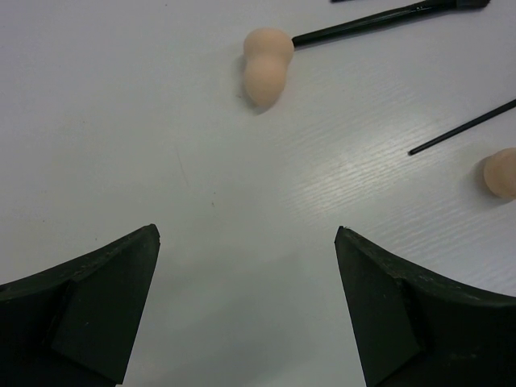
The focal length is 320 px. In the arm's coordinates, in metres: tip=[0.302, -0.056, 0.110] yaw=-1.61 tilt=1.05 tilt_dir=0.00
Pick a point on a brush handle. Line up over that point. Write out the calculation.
Brush handle: pixel (339, 30)
Spot straight below the gripper: (260, 240)
Offset right in the picture ~ 0.068 m
Offset up in the picture ~ 0.172 m
Picture right, in the arm's axes = (cos(yaw), sin(yaw)) = (cos(-1.61), sin(-1.61)) = (-0.039, -0.999)
Picture up, in the arm's axes = (-sin(yaw), cos(yaw)) = (0.999, -0.039)
Move = offset right * picture right + offset up * picture up = 0.068 * (-0.039, -0.999) + 0.172 * (0.999, -0.039) = (0.169, -0.075) m
New position = tip + move = (0.302, -0.056) + (0.169, -0.075) = (0.471, -0.131) m
Distance to move = sqrt(0.169**2 + (-0.075)**2) = 0.185 m
Lined up before the move (within 0.02 m)? 0.185 >= 0.02, so no
